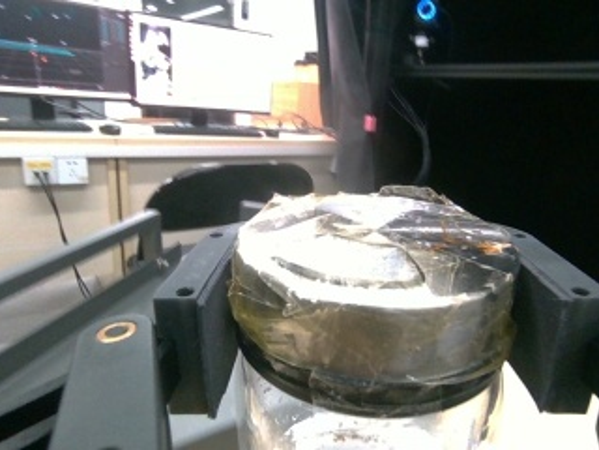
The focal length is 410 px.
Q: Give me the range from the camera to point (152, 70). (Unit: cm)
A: 168.9 cm.
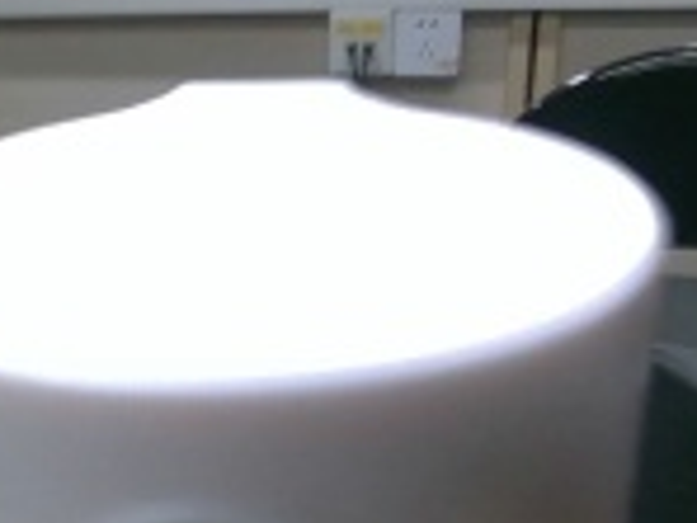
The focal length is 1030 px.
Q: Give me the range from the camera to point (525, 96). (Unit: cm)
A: 150.8 cm.
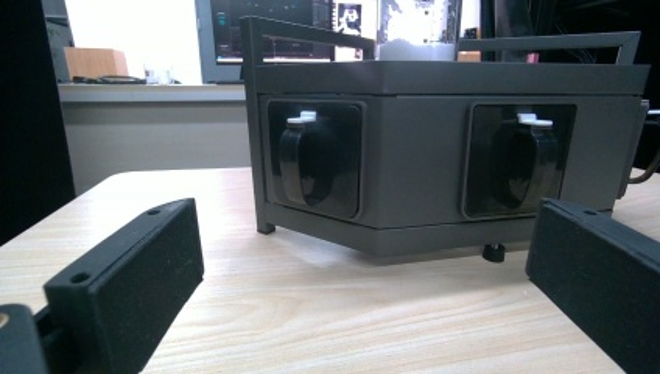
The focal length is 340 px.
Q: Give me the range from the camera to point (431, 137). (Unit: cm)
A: 23.7 cm.
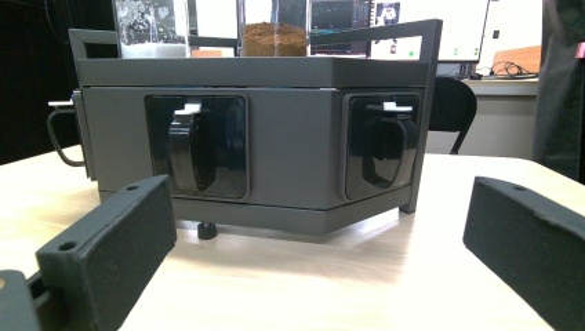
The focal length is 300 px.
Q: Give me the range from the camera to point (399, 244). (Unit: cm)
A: 19.9 cm.
